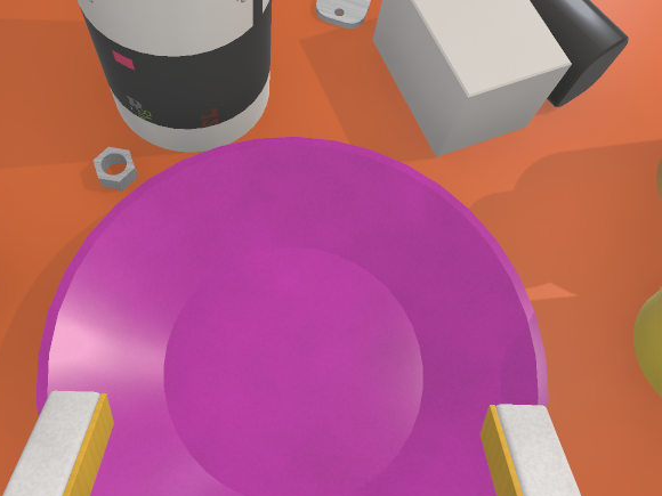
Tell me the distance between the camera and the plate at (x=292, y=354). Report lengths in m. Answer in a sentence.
The photo places the plate at a depth of 0.192 m.
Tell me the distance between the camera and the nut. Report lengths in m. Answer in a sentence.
The photo places the nut at a depth of 0.214 m.
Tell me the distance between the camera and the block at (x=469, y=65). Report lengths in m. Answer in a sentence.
The photo places the block at (x=469, y=65) at a depth of 0.195 m.
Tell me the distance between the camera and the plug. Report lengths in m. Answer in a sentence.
The photo places the plug at a depth of 0.210 m.
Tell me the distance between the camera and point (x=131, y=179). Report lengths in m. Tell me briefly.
The photo places point (x=131, y=179) at a depth of 0.213 m.
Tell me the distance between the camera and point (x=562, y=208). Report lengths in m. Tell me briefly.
The photo places point (x=562, y=208) at a depth of 0.221 m.
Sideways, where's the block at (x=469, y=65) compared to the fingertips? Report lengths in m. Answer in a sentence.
The lateral offset of the block at (x=469, y=65) from the gripper fingertips is 0.054 m to the right.
